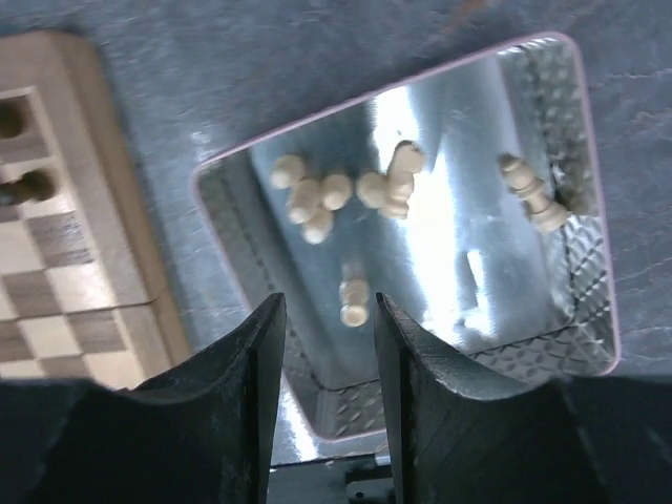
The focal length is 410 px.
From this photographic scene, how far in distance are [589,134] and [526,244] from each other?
0.079 meters

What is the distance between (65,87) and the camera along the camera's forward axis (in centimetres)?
19.5

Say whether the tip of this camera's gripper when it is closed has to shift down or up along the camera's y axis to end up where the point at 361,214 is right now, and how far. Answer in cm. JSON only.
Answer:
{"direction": "up", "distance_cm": 4.0}

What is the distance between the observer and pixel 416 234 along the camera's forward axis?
0.236m

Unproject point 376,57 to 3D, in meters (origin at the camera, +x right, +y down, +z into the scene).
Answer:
(0.021, -0.099, 0.207)

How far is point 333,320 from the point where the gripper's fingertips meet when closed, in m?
0.114

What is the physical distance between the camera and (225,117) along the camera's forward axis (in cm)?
22.1

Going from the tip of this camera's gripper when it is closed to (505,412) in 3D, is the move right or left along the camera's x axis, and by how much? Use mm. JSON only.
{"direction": "right", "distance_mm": 21}

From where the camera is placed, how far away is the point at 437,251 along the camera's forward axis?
239 mm

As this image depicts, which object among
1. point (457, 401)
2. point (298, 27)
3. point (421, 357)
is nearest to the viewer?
point (457, 401)

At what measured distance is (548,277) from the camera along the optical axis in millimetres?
241

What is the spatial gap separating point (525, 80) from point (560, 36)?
50mm

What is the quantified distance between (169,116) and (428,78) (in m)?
0.139

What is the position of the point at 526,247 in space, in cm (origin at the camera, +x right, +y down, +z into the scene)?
(11.1, -0.3, 23.5)

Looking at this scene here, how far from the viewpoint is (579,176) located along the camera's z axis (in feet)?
0.628

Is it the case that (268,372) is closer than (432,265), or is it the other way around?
(268,372)

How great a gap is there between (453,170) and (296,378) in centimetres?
14.6

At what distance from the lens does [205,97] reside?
218 mm

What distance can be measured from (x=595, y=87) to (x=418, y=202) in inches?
4.14

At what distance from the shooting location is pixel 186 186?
0.774 ft

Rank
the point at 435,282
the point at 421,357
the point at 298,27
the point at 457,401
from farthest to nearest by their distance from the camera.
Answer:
1. the point at 435,282
2. the point at 298,27
3. the point at 421,357
4. the point at 457,401

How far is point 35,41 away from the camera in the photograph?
189 mm

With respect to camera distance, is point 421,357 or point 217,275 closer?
point 421,357

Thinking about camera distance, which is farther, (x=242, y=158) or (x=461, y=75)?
(x=242, y=158)

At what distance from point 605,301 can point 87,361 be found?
0.298 metres

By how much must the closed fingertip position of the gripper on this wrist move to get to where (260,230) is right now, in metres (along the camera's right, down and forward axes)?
(-0.041, -0.031, 0.091)

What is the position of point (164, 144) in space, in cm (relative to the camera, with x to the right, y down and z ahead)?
(-9.5, -6.0, 22.8)
